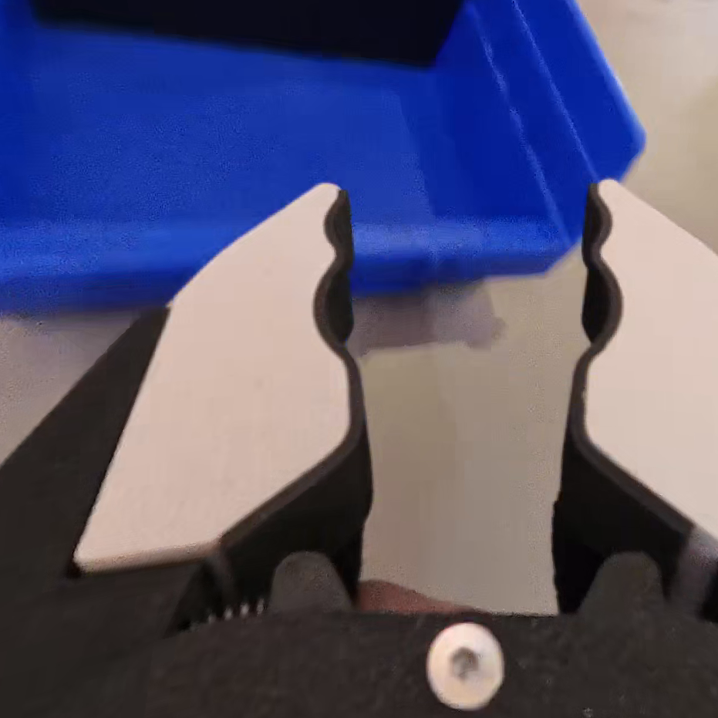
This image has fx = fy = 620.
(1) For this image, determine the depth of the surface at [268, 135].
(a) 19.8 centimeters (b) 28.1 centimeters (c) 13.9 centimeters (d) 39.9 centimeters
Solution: (b) 28.1 centimeters
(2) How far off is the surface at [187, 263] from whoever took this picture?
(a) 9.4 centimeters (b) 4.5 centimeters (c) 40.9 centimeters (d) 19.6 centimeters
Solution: (d) 19.6 centimeters
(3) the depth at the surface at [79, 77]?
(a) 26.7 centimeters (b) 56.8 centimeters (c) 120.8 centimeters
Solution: (a) 26.7 centimeters
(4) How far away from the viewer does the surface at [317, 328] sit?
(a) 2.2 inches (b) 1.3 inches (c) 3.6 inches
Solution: (c) 3.6 inches
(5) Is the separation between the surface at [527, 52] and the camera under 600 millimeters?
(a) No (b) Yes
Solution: (b) Yes
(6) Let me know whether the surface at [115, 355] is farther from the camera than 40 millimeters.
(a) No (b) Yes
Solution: (b) Yes
